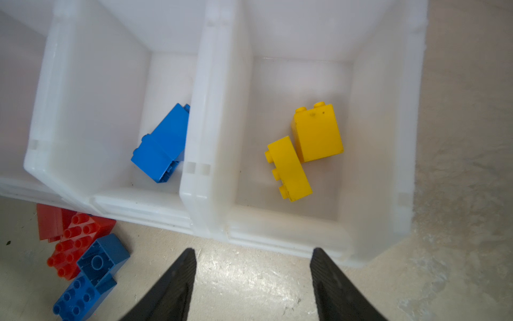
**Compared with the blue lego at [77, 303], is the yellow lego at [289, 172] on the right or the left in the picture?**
right

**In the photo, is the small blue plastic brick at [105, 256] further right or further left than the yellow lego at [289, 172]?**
left

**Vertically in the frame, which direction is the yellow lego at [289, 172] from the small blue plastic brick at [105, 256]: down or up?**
up

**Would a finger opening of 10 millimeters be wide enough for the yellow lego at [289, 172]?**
Nope

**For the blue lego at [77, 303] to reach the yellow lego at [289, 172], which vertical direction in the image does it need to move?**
up

